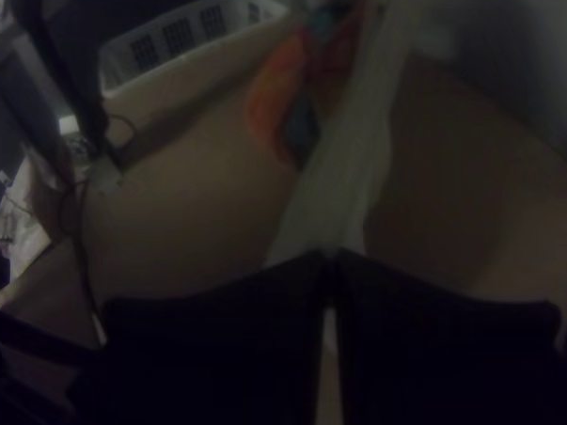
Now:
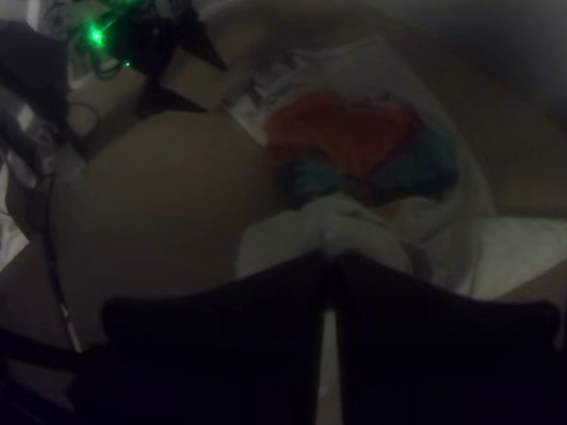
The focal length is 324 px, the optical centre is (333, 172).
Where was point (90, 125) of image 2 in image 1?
[126, 138]
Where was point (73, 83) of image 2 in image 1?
[106, 92]
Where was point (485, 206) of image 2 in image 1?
[492, 235]
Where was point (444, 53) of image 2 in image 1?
[466, 89]
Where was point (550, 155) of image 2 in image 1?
[559, 191]
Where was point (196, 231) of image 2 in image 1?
[230, 248]
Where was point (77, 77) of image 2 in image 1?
[110, 87]
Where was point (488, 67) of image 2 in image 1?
[506, 102]
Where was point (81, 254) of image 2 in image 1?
[114, 261]
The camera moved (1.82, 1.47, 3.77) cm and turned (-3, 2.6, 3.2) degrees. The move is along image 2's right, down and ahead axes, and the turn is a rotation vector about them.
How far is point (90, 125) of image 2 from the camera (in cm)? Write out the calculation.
Match in image 1: (126, 138)
Lens distortion: too large to triangulate
Depth: about 48.6 cm
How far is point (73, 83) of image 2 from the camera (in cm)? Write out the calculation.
Match in image 1: (106, 92)
Lens distortion: too large to triangulate
Depth: about 56.9 cm
